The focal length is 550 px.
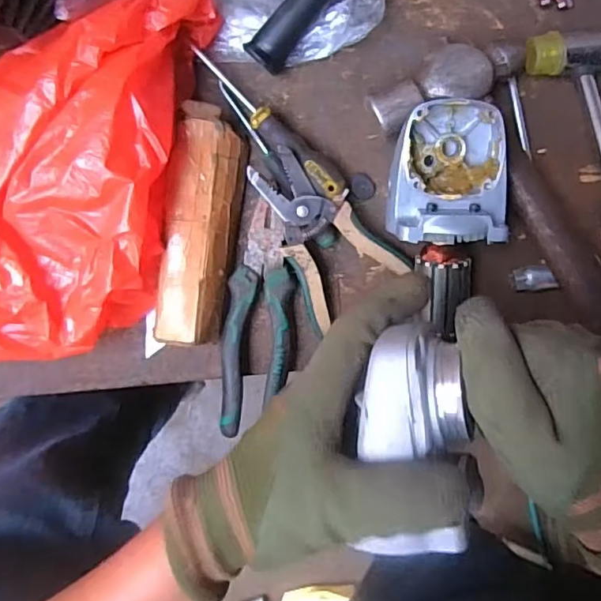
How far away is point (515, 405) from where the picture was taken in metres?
0.249

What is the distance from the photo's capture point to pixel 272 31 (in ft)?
1.295

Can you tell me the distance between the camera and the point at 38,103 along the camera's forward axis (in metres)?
0.351

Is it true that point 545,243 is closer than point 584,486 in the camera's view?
No

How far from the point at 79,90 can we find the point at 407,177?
0.226 m

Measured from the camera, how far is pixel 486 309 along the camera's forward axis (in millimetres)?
259

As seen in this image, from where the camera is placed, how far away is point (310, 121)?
43.4 centimetres

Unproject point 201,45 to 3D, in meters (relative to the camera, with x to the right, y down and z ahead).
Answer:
(-0.079, -0.203, 0.414)

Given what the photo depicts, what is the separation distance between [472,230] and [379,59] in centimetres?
17.3

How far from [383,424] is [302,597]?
1.245 meters

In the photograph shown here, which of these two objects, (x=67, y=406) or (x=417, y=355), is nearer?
(x=417, y=355)

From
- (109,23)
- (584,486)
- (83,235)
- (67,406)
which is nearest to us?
(584,486)

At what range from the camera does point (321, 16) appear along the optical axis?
1.337 feet

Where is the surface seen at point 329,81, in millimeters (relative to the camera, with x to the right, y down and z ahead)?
(24, -182, 430)

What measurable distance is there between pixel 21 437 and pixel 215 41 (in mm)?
347

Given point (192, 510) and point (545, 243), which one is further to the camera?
point (545, 243)

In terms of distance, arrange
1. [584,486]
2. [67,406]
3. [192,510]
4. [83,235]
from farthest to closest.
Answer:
1. [67,406]
2. [83,235]
3. [192,510]
4. [584,486]

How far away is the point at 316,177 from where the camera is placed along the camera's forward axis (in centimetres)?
41.2

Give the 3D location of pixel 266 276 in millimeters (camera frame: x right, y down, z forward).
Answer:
(-26, -21, 435)

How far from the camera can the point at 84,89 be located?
351mm

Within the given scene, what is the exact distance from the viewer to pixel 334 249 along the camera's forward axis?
44.5cm

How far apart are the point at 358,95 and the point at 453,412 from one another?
0.915ft

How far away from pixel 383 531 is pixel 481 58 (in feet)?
1.080
